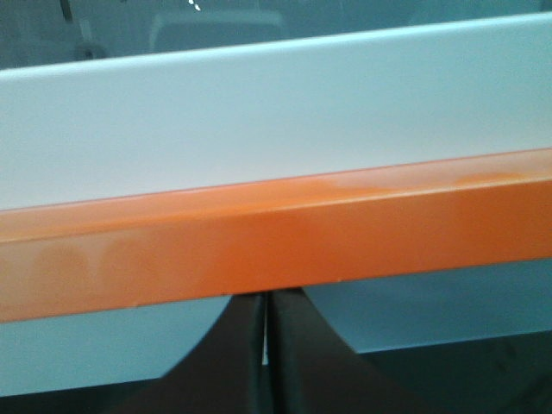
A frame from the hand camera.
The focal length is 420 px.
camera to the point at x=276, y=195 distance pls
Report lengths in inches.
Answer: 4.4
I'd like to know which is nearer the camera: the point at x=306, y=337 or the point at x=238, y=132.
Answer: point at x=306, y=337
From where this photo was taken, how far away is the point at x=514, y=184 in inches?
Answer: 4.1
